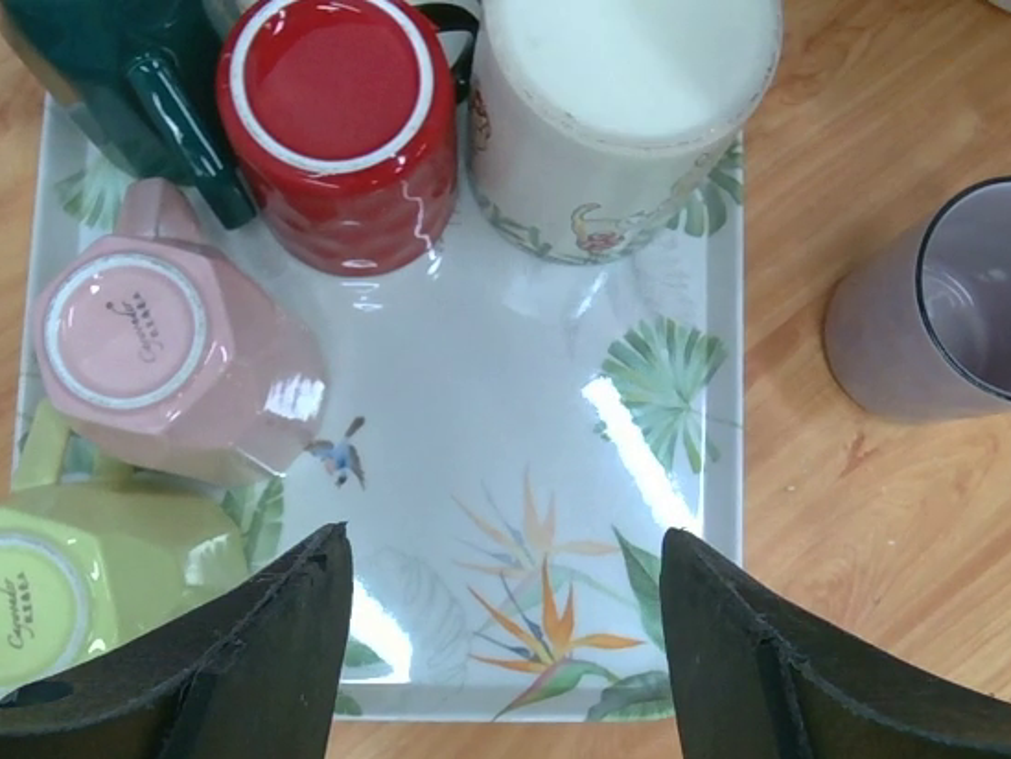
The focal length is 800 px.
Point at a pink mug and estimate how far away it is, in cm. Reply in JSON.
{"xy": [185, 382], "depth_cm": 23.6}
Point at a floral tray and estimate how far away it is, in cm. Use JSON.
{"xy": [538, 378], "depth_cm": 36.0}
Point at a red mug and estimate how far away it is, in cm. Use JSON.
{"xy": [337, 83], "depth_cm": 27.4}
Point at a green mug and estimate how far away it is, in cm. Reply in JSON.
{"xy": [120, 56], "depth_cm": 26.7}
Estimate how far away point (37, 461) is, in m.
0.26
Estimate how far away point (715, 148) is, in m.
0.27
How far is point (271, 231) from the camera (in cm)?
33.9
